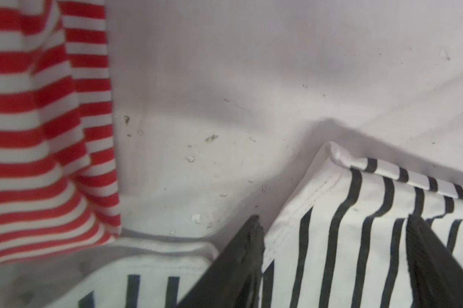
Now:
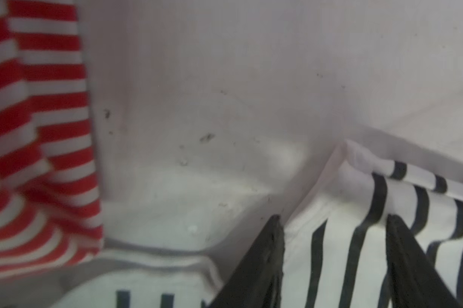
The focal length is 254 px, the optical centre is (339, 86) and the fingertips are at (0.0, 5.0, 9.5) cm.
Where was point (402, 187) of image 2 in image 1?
[374, 178]
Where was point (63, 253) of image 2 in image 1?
[94, 233]
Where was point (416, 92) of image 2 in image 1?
[381, 97]
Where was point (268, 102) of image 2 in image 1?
[263, 106]
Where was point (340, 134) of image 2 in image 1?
[323, 134]
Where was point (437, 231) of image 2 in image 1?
[400, 211]
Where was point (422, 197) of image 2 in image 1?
[389, 185]
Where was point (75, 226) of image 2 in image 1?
[100, 214]
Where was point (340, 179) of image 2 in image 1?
[324, 172]
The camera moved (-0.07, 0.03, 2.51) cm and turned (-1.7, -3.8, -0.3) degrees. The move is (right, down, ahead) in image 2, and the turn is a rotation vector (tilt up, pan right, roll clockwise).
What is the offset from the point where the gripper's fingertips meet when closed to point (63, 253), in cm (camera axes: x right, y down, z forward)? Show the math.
Match in image 1: (94, 233)
Lens distortion: small
With the camera's turn undone = (94, 233) rotated by (1.7, 3.8, 0.3) degrees = (127, 214)
Parallax in x = 127 - 63 = 64 px
Pixels from centre = 127 - 339 = -212 px
Depth = (focal length · move right - pixels from centre · move ahead) / parallax = (254 · (-0.07) - (-212) · 2.51) / 64 = (-17.78 - (-532.12)) / 64 = 514.34 / 64 = 8.0 cm
Right of the camera ≈ -8.8 cm
Down from the camera ≈ 5.0 cm
From the fingertips = (right, down, depth) - fingertips = (-8.8, 5.0, 8.0) - (0.0, 5.0, 9.5) = (-8.8, 0.0, -1.5) cm
If I closed now, would that point be between the fingertips? no
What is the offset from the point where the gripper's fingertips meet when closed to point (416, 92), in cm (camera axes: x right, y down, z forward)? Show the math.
Match in image 1: (381, 97)
Lens distortion: small, but non-square pixels can throw off triangulation
Depth by eye ≈ 10.1 cm
Right of the camera = (x - centre x) · depth / focal length = (416 - 339) · 10.1 / 254 = 3.1 cm
Down from the camera = (y - centre y) · depth / focal length = (92 - 86) · 10.1 / 254 = 0.2 cm
From the fingertips = (right, down, depth) - fingertips = (3.1, 0.2, 10.1) - (0.0, 5.0, 9.5) = (3.1, -4.8, 0.6) cm
If I closed now, would that point be between the fingertips? no
